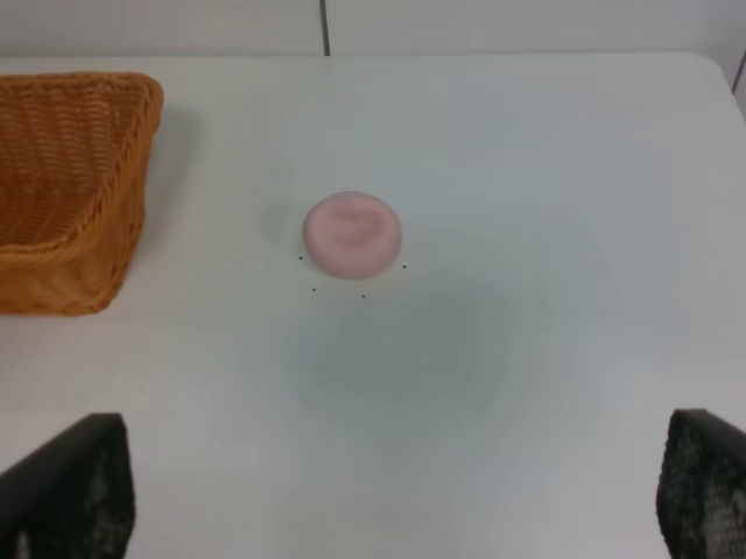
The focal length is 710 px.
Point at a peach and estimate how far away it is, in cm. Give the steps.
Location: (352, 233)
Endpoints: (303, 235), (401, 235)
Apparent size = 401 − 303 = 98 px
Actual size ≈ 6.8 cm
Depth = focal length × actual size / apparent size = 710 × 6.8 / 98 = 49.3 cm
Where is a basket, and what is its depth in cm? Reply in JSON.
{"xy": [70, 188], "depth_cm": 55.2}
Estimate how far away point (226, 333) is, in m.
0.467
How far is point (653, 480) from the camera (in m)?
0.395
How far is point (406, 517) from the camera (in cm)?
38.4
